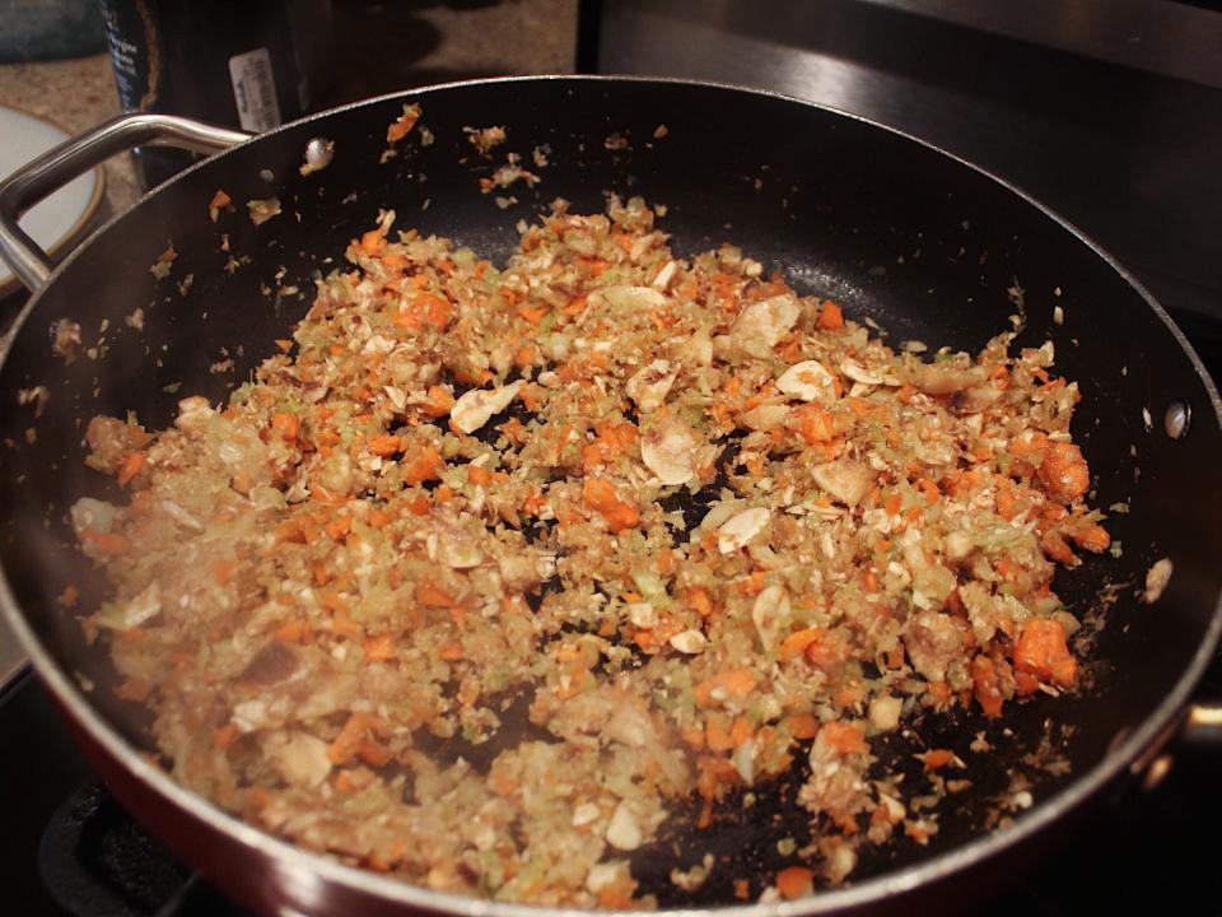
Query: What's the camera's distance to the white label on bottle, in millimetres?
Result: 438 mm
Query: How much jaw opening does the sliced mushroom at <948, 378> require, in millimetres?
Result: 9 mm
Query: The sliced mushroom at <948, 378> vs the cooked filling: which is larger in real life?
Result: the cooked filling
Query: How far should the jaws open to grab the white label on bottle, in millimetres?
Result: 13 mm
Query: Quick one: depth of the cooked filling, in millimetres?
Result: 371 mm
